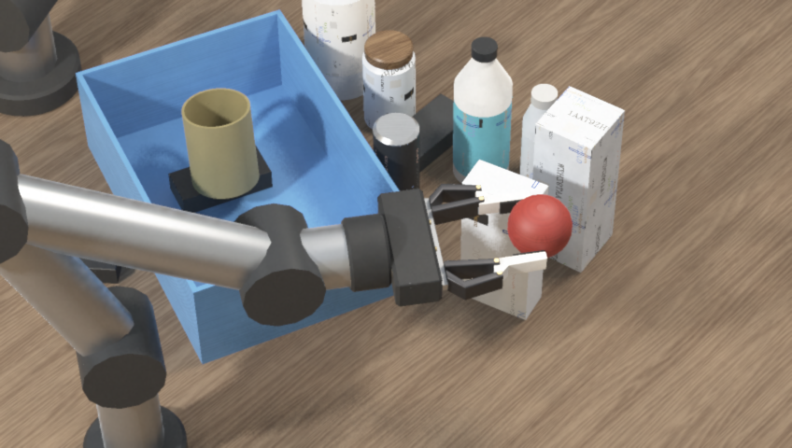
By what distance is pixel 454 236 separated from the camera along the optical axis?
234.2 cm

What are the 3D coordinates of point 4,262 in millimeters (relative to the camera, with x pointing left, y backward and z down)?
(355, -1825, 35)

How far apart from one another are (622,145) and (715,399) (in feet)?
1.303

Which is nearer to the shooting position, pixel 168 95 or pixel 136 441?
pixel 136 441

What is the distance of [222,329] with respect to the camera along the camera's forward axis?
2.190 metres

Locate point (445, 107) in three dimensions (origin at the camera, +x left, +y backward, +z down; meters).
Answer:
(-0.060, -2.452, -0.142)

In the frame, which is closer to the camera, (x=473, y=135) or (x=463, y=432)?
(x=463, y=432)

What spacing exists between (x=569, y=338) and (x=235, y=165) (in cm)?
42.9

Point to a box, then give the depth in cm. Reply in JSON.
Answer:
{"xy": [581, 169], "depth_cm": 218.6}

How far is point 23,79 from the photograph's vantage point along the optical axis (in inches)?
97.47

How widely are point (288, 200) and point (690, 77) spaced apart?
539 mm

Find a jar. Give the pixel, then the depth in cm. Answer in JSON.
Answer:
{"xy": [388, 76], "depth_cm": 238.1}

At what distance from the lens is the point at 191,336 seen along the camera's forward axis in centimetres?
221.8

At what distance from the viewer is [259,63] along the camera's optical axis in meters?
2.475

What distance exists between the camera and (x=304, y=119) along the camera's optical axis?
8.116 ft

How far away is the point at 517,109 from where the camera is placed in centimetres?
248.7

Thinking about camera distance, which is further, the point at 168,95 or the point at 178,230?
the point at 168,95

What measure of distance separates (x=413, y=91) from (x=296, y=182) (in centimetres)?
18.0

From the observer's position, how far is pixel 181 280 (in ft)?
7.107
